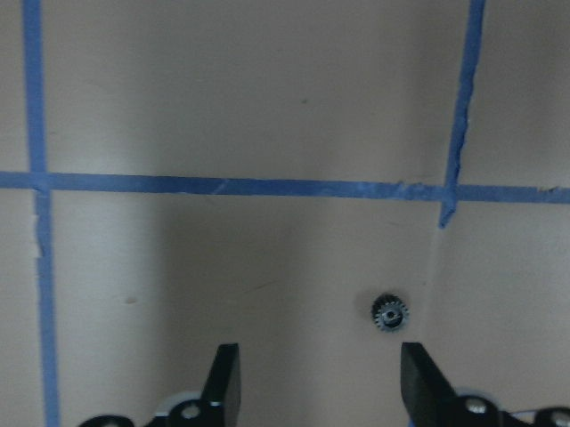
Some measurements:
**how far between the surface at (34, 33) and the surface at (557, 243)**
33.3 centimetres.

**Next: the surface at (34, 33) or the surface at (195, 331), which is closer to the camera?**
The surface at (34, 33).

**Looking at this photo, what's the depth of the surface at (190, 325)?**
26.2 centimetres.

**Estimate the distance between the camera and the surface at (220, 221).**
24.9 centimetres.

**Does the surface at (261, 300) fall at a range of less than 10 centimetres from the camera?**
Nope.

